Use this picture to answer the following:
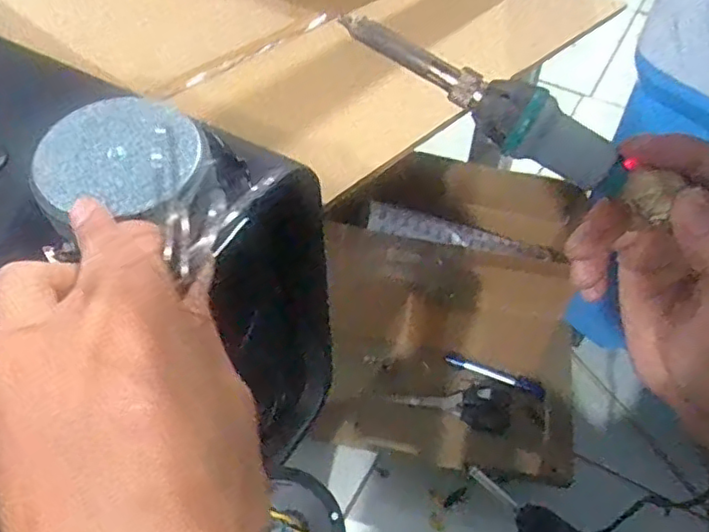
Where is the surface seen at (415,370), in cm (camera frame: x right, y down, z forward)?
(7.9, 13.8, 79.1)

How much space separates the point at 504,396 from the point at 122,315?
2.251 ft

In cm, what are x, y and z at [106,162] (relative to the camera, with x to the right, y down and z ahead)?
(-9.7, -4.0, 24.4)

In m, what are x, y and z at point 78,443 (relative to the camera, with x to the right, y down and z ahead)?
(-0.063, 0.041, 0.137)

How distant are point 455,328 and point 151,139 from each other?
0.576 metres

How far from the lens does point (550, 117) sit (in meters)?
0.220

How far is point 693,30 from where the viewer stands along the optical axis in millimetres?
514

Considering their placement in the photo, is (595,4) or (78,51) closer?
(78,51)

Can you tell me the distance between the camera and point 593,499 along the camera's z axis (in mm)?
732

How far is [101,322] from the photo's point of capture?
0.140 metres

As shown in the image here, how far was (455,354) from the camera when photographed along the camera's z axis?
2.588 ft

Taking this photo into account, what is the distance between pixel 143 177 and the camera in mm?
240

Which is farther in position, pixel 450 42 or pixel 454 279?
pixel 454 279

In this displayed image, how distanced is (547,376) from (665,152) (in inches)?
23.30

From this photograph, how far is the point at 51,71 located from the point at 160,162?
174 millimetres

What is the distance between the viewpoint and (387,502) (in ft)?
2.498

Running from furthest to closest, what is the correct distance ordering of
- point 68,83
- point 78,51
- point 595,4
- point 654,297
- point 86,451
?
1. point 595,4
2. point 78,51
3. point 68,83
4. point 654,297
5. point 86,451

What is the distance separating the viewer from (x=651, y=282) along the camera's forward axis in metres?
0.270

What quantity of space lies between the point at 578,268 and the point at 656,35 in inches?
15.76

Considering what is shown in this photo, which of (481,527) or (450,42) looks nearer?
(450,42)

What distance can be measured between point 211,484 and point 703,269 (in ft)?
0.587

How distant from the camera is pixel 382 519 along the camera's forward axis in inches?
29.73

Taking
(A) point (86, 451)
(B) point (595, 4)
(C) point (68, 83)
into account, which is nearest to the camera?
(A) point (86, 451)
